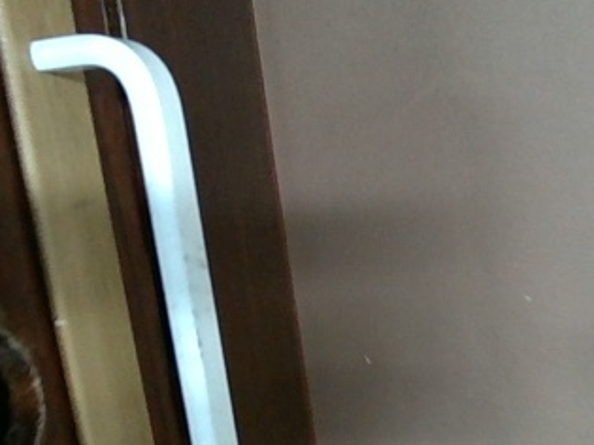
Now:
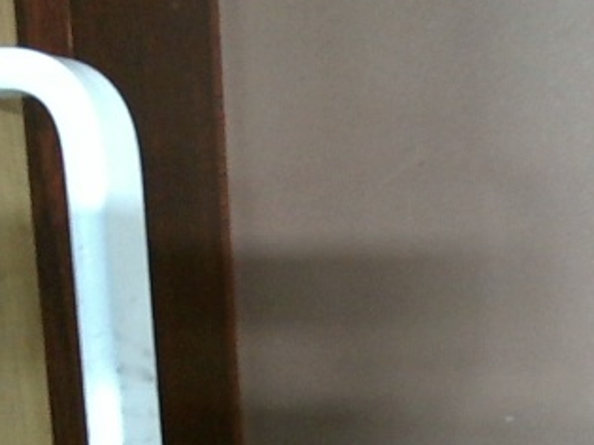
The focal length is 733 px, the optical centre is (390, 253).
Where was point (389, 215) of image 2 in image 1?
[412, 137]
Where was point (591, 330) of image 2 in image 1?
[590, 218]
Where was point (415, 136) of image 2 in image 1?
[430, 67]
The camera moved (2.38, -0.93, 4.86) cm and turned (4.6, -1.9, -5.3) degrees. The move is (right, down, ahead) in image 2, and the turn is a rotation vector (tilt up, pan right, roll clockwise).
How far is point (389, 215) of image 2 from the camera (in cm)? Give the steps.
Match in image 1: (412, 137)
Lens distortion: small
With the camera's turn undone = (412, 137) rotated by (-4.6, 1.9, 5.3) degrees = (444, 200)
Parallax in x = 444 − 389 = 55 px
Pixels from centre = 444 − 390 = 54 px
Depth = (focal length × move right − pixels from centre × move ahead) ÷ parallax = (733 × 2.38 − 54 × 4.86) ÷ 55 = (1744.54 − 262.44) ÷ 55 = 1482.1 ÷ 55 = 26.9 cm
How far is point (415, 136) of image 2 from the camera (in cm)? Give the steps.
Match in image 1: (430, 67)
Lens distortion: small
With the camera's turn undone = (430, 67) rotated by (-4.6, 1.9, 5.3) degrees = (468, 134)
Parallax in x = 468 − 415 = 53 px
Pixels from centre = 468 − 390 = 78 px
Depth = (focal length × move right − pixels from centre × move ahead) ÷ parallax = (733 × 2.38 − 78 × 4.86) ÷ 53 = (1744.54 − 379.08) ÷ 53 = 1365.46 ÷ 53 = 25.8 cm
